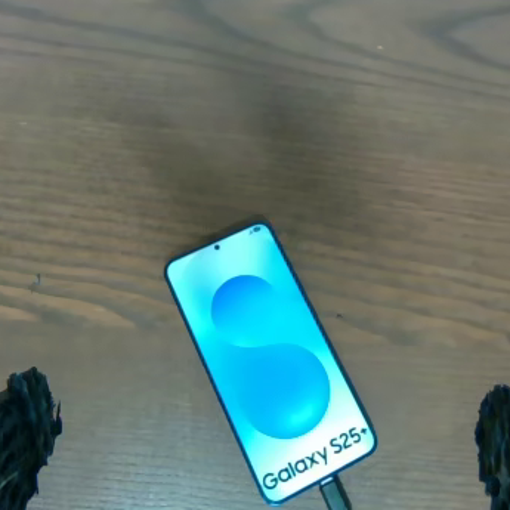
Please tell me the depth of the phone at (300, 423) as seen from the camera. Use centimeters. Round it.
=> approx. 28cm
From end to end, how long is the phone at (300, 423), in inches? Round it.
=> approx. 6in
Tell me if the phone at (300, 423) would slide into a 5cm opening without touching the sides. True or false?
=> false
